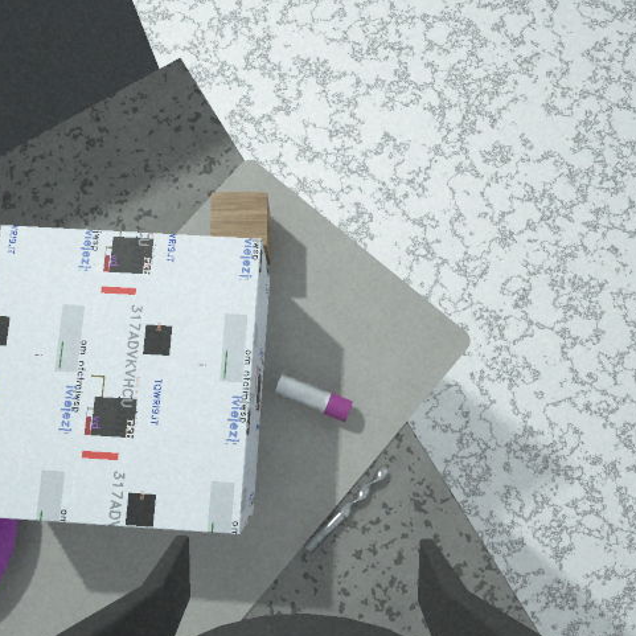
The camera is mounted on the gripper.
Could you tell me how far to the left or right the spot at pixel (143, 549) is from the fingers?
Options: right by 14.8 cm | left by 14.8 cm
left by 14.8 cm
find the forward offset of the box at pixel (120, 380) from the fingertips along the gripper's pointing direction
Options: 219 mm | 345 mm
219 mm
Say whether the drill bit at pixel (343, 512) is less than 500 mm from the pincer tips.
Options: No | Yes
Yes
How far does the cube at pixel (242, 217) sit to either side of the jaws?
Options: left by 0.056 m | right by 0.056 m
left by 0.056 m
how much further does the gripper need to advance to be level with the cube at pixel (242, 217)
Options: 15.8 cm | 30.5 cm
30.5 cm
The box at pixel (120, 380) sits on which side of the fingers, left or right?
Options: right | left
left
